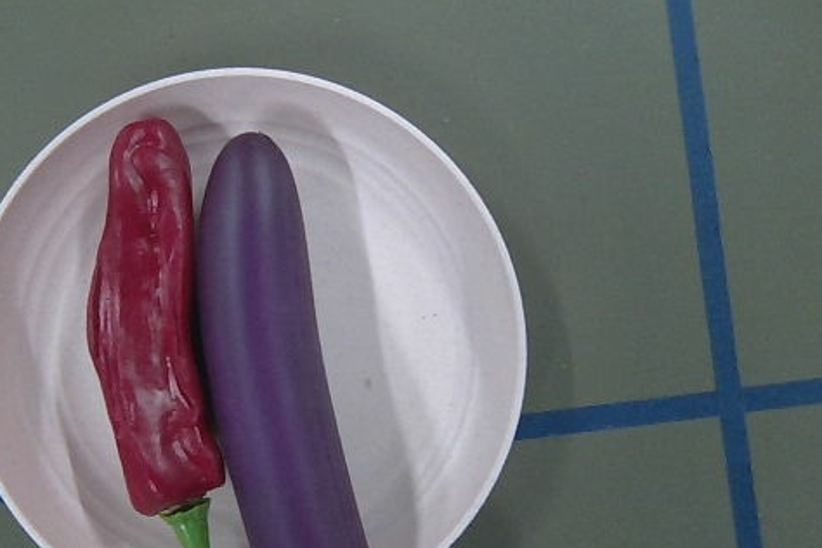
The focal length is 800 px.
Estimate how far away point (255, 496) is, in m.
0.262
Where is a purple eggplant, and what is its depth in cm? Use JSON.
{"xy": [262, 349], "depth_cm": 26.6}
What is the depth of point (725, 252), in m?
0.312
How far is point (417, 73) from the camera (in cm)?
31.2
